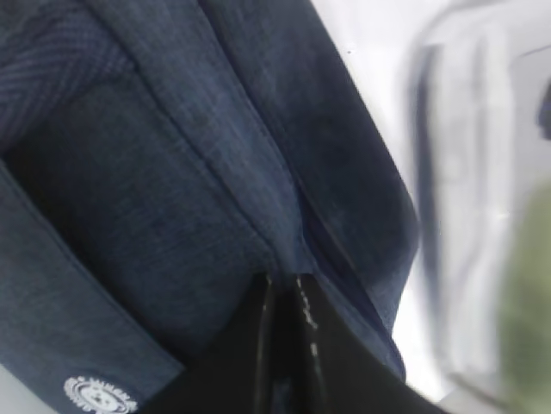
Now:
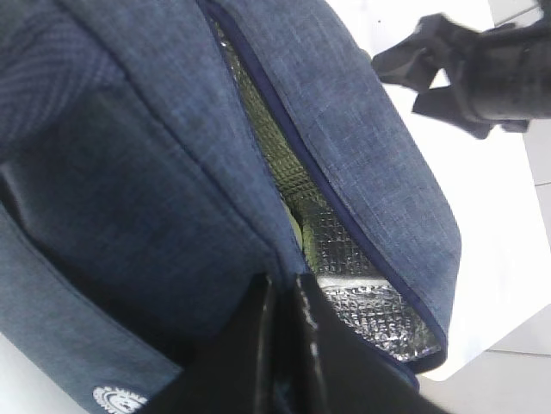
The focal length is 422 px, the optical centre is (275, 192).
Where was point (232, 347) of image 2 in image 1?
on the gripper
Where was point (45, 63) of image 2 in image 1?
moved
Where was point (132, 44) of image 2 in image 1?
moved
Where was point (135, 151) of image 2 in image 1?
moved
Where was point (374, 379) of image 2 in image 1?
on the gripper
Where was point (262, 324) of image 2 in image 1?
on the gripper
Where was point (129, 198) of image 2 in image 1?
moved
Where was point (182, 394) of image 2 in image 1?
on the gripper
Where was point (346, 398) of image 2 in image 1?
on the gripper
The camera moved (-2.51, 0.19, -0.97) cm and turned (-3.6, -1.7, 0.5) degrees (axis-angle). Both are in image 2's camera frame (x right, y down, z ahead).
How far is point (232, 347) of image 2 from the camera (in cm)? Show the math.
Match in image 1: it moves with the camera, so can't triangulate
Depth by eye ≈ 8.0 cm
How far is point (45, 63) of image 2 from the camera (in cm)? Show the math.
Match in image 1: it moved, so can't triangulate
Depth by eye ≈ 9.6 cm
